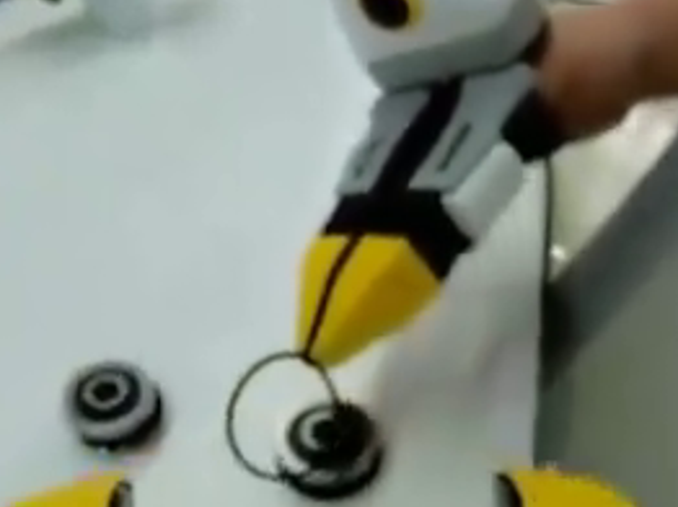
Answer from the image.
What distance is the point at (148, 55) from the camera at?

From where the picture was taken, the point at (148, 55) is about 63 centimeters away.

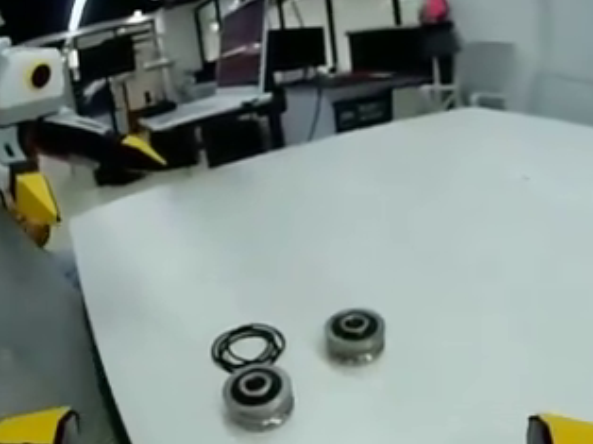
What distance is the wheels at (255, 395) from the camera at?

From where the picture was taken, the wheels at (255, 395) is about 21 centimeters away.

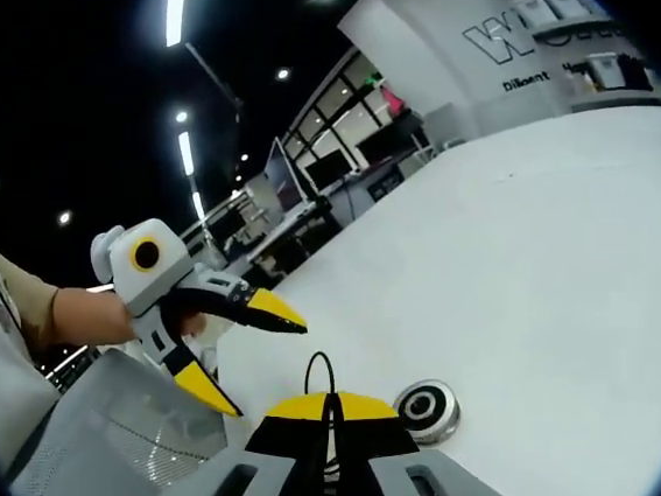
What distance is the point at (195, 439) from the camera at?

From where the picture was taken, the point at (195, 439) is about 24 centimeters away.

